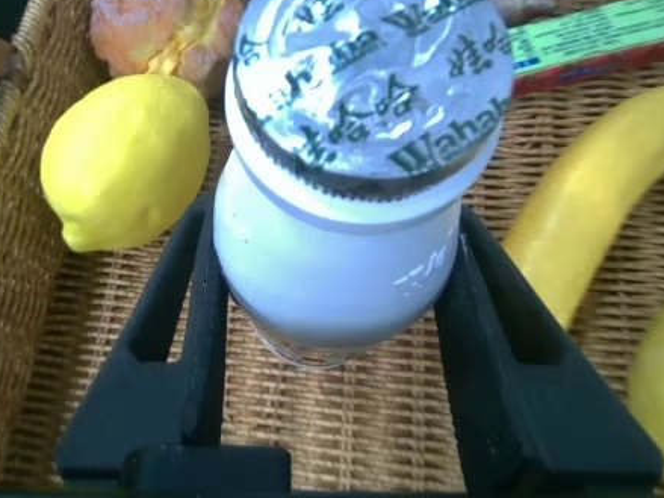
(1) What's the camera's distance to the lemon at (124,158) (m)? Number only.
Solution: 0.193
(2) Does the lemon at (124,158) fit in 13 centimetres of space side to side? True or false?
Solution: true
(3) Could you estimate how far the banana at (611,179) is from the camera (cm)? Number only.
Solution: 19.4
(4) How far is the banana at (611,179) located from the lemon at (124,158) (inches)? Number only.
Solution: 7.6
